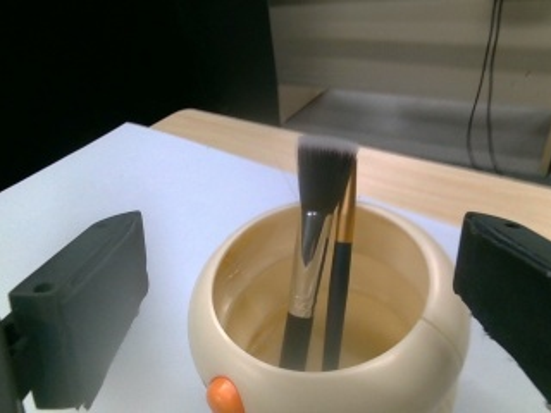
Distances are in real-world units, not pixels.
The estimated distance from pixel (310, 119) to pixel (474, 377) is 1.837m.
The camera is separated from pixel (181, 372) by 0.223m.
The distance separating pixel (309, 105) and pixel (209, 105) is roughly 1.043m.
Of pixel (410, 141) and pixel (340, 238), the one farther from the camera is pixel (410, 141).
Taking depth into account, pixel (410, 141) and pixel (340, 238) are 1.572m apart.
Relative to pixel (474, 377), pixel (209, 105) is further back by 0.945m.
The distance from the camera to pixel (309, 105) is 2.073m.
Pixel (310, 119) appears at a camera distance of 1.947m.
